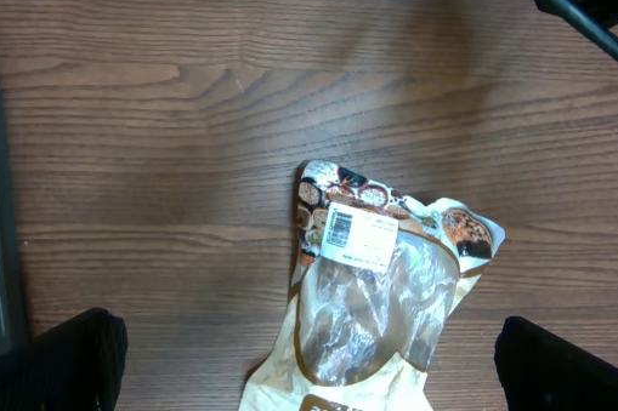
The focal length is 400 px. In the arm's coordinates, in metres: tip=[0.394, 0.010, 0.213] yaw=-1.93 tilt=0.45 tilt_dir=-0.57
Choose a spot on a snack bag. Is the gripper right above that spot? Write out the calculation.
Snack bag: at (396, 253)
Where the gripper would land: (279, 232)
Error right in the picture ≈ 0.079 m
Error up in the picture ≈ -0.009 m
Picture right, in the arm's axes = (cos(yaw), sin(yaw)) = (cos(-1.93), sin(-1.93)) = (-0.352, -0.936)
Picture up, in the arm's axes = (-sin(yaw), cos(yaw)) = (0.936, -0.352)
Move = error right × picture right + error up × picture up = 0.079 × (-0.352, -0.936) + (-0.009) × (0.936, -0.352) = (-0.036, -0.071) m
Goal = tip + move = (0.394, 0.010) + (-0.036, -0.071) = (0.358, -0.061) m
Distance to move = √((-0.036)² + (-0.071)²) = 0.080 m
Lined up (within 0.02 m)? 0.080 ≥ 0.02, so no
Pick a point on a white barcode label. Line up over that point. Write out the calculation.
White barcode label: at (361, 230)
Where the gripper would land: (279, 232)
Error right in the picture ≈ 0.055 m
Error up in the picture ≈ 0.008 m
Picture right, in the arm's axes = (cos(yaw), sin(yaw)) = (cos(-1.93), sin(-1.93)) = (-0.352, -0.936)
Picture up, in the arm's axes = (-sin(yaw), cos(yaw)) = (0.936, -0.352)
Move = error right × picture right + error up × picture up = 0.055 × (-0.352, -0.936) + 0.008 × (0.936, -0.352) = (-0.012, -0.054) m
Goal = tip + move = (0.394, 0.010) + (-0.012, -0.054) = (0.382, -0.044) m
Distance to move = √((-0.012)² + (-0.054)²) = 0.055 m
Lined up before moving (within 0.02 m)? 0.055 ≥ 0.02, so no
